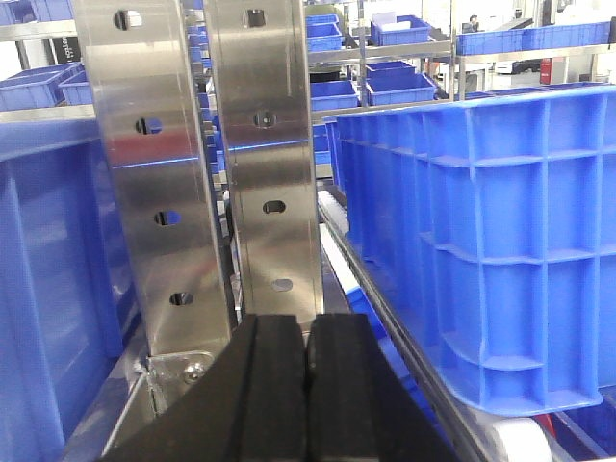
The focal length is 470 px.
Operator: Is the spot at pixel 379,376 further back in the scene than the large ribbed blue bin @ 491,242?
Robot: no
